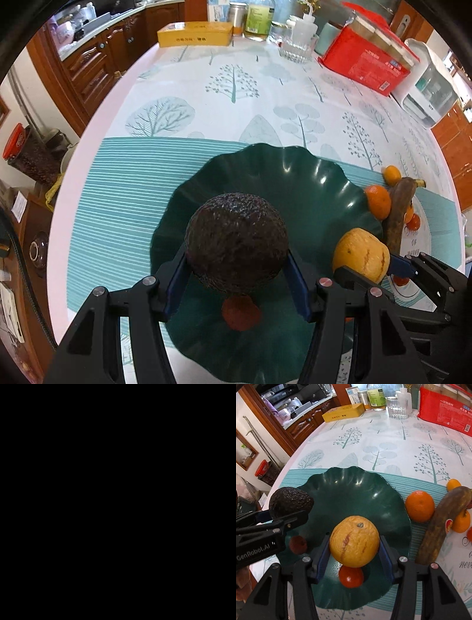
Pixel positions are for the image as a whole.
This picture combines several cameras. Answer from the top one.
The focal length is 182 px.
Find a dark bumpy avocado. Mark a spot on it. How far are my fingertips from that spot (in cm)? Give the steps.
Where the fingertips would meet: at (234, 247), depth ≈ 13.1 cm
Dark bumpy avocado: at (236, 241), depth ≈ 8.6 cm
Forward = object depth - fingertip depth = 8.6 - 13.1 = -4.5 cm
Right of the fingertips ≈ 0.1 cm
Down from the fingertips ≈ -1.5 cm
Distance = √(forward² + right² + down²) = √((-4.5)² + 0.1² + (-1.5)²) = 4.7 cm
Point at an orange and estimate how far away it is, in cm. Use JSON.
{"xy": [361, 254], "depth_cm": 11.4}
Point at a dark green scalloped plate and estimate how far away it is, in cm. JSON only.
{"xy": [295, 176], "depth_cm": 18.3}
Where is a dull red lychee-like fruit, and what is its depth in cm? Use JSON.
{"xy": [239, 313], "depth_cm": 11.7}
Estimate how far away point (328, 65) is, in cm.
33.2
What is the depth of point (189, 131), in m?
0.208
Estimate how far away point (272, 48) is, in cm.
34.5
